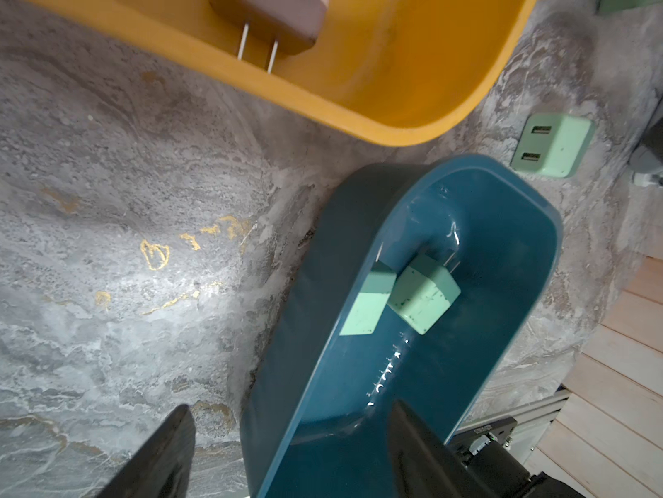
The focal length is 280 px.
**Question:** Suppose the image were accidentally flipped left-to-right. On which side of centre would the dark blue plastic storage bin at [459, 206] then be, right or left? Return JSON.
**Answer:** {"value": "left"}

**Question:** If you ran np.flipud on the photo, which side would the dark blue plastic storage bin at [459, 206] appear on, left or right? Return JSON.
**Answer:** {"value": "right"}

